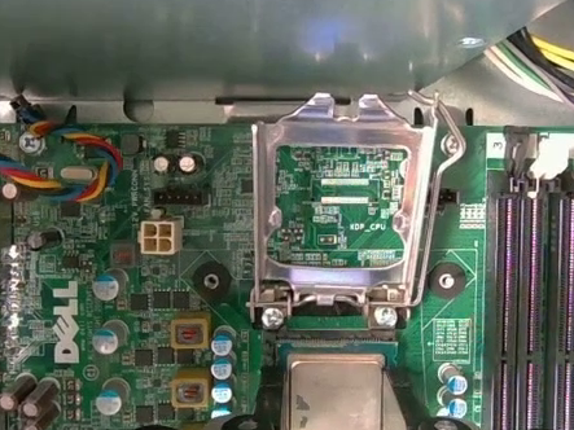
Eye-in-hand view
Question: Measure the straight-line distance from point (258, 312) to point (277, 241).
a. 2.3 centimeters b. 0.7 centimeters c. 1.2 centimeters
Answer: a. 2.3 centimeters

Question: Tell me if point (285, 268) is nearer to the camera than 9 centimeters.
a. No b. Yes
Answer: a. No

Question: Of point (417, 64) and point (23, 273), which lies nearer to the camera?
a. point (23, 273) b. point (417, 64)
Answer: b. point (417, 64)

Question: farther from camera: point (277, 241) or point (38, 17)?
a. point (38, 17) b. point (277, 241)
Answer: b. point (277, 241)

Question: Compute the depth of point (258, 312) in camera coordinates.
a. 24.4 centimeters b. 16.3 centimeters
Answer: b. 16.3 centimeters

